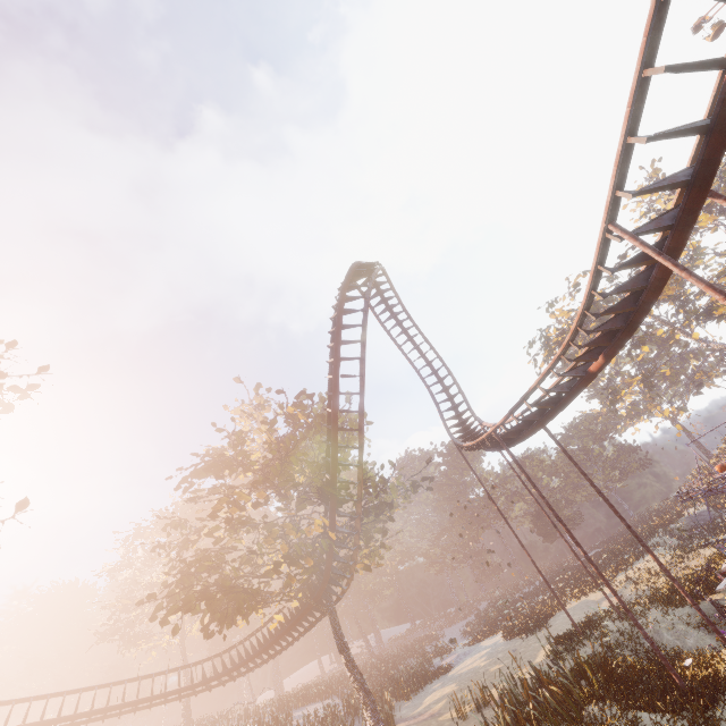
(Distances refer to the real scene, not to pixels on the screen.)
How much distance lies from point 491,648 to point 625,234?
104ft

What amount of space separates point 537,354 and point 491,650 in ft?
102

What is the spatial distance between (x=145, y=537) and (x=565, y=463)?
70.2 meters

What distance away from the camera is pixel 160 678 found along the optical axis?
2539 inches

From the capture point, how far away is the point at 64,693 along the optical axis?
24.6 metres

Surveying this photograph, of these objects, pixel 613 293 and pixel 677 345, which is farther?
pixel 677 345

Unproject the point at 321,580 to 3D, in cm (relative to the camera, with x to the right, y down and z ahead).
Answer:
(-238, 1248, 2086)

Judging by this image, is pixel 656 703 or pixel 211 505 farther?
pixel 211 505

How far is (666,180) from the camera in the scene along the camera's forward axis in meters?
7.08

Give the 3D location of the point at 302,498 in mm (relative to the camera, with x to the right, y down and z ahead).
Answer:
(-3083, 6885, 18438)

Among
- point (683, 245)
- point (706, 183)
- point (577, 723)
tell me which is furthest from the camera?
point (577, 723)

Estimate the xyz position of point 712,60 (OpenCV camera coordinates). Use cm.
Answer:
(563, -487, 584)

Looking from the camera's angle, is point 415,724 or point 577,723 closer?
point 577,723

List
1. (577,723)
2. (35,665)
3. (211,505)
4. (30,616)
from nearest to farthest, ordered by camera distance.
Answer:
(577,723) < (211,505) < (35,665) < (30,616)

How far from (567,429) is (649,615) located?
62400mm

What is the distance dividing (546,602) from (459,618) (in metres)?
35.5

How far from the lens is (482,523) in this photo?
6450 centimetres

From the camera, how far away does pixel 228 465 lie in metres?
21.5

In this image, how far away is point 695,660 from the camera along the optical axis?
490 inches

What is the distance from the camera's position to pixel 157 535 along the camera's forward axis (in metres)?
46.2

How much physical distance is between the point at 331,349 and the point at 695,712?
58.8ft

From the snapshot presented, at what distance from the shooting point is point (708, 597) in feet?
51.7

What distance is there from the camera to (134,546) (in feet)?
151
